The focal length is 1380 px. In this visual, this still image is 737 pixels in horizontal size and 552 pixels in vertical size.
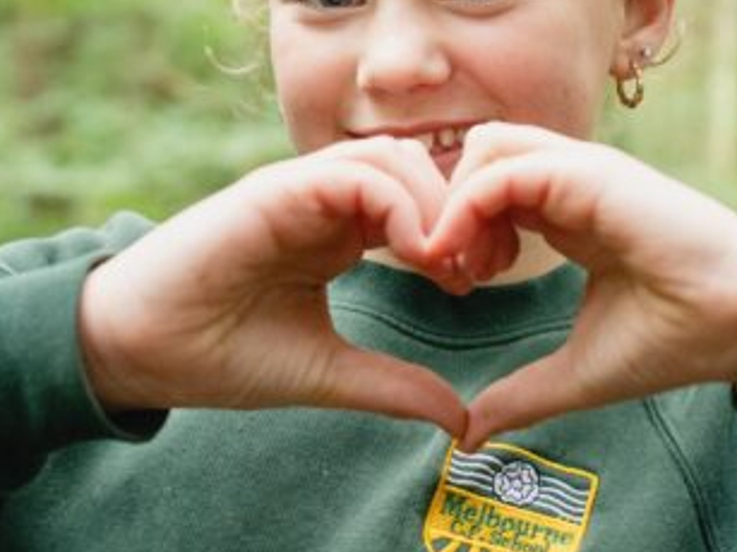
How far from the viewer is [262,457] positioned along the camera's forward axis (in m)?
1.51

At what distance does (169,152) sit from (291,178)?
3393mm

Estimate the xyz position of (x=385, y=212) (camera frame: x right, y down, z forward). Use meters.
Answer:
(0.02, -0.05, 1.19)

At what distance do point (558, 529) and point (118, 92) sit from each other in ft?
22.4

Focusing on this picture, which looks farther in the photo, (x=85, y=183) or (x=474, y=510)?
(x=85, y=183)

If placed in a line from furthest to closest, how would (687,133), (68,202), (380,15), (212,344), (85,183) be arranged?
(687,133) > (68,202) > (85,183) > (380,15) > (212,344)

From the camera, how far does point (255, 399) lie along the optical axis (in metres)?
1.28

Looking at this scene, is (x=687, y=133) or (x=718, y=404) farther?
(x=687, y=133)

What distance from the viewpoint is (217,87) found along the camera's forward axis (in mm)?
5154

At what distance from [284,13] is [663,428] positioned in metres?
0.61

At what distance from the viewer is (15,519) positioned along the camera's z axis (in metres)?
1.53

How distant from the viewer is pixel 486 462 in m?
1.48

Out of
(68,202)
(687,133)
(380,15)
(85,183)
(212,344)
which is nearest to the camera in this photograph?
(212,344)

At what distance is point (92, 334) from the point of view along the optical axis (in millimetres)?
1223

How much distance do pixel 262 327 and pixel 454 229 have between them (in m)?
0.21

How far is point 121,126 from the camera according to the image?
203 inches

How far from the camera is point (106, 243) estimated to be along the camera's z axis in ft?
5.08

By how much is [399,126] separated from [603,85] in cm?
28

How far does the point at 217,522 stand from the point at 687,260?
603mm

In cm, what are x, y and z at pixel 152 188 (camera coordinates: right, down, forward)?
(-70, -29, 462)

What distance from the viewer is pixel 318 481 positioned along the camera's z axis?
1.50 metres

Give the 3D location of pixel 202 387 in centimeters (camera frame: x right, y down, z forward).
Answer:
(-15, 10, 124)

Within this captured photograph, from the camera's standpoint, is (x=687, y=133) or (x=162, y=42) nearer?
(x=162, y=42)
